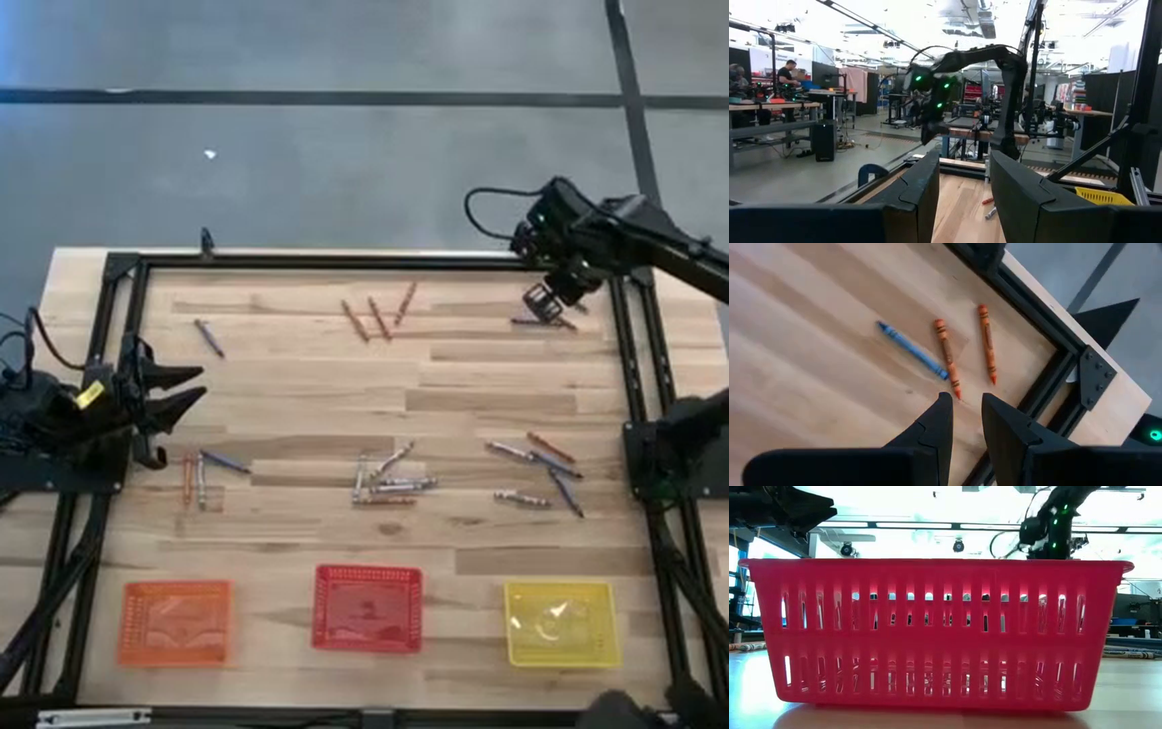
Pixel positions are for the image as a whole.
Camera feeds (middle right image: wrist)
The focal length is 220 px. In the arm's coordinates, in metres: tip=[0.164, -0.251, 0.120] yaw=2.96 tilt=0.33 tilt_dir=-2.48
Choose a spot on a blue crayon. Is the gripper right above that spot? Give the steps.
Blue crayon: pixel (911, 349)
Going straight down, the gripper lands at: (933, 368)
Error right in the image ≈ -0.023 m
Error up in the image ≈ 0.019 m
Image right, in the arm's axes = (cos(yaw), sin(yaw)) = (cos(2.96), sin(2.96)) = (-0.984, 0.181)
Image up, in the arm's axes = (-sin(yaw), cos(yaw)) = (-0.181, -0.984)
Move = error right · image right + error up · image up = -0.023 · (-0.984, 0.181) + 0.019 · (-0.181, -0.984) = (0.019, -0.023) m
New position = tip + move = (0.164, -0.251) + (0.019, -0.023) = (0.183, -0.274) m
Distance to move = √(0.019² + (-0.023)²) = 0.030 m
Lined up (within 0.02 m)? 0.030 ≥ 0.02, so no
